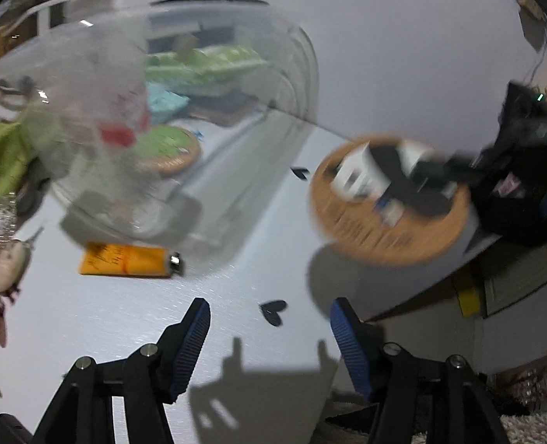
(1) Depth reading at the orange tube at (x=126, y=261)? (in cm) Use a full sentence.
Solution: Relative to the camera, the orange tube at (x=126, y=261) sits at a depth of 18.5 centimetres.
(2) Give me the depth of the surface at (x=196, y=270). (in cm) Use a full sentence.
Solution: The camera is separated from the surface at (x=196, y=270) by 21.4 centimetres.
(3) What distance is the surface at (x=402, y=104) from the camera at? (in cm) Use a full sentence.
Solution: Along the camera's viewing axis, the surface at (x=402, y=104) is 33.0 centimetres out.
(4) How much more remote from the camera is the surface at (x=119, y=225) than the surface at (x=330, y=377)? (in cm) Use a full sentence.
Solution: The depth gap between the surface at (x=330, y=377) and the farther surface at (x=119, y=225) is 3.6 centimetres.
(5) What distance is the white counter at (x=123, y=317) from the camera at? (in cm) Use a full sentence.
Solution: The depth of the white counter at (x=123, y=317) is 16.8 centimetres.
(6) How much distance separates the camera from the surface at (x=295, y=415)? (in cm) Use a full sentence.
Solution: Along the camera's viewing axis, the surface at (x=295, y=415) is 15.4 centimetres out.
(7) distance camera the surface at (x=255, y=263)
(in cm) Use a full sentence.
Solution: The estimated depth of the surface at (x=255, y=263) from the camera is 23.3 centimetres.
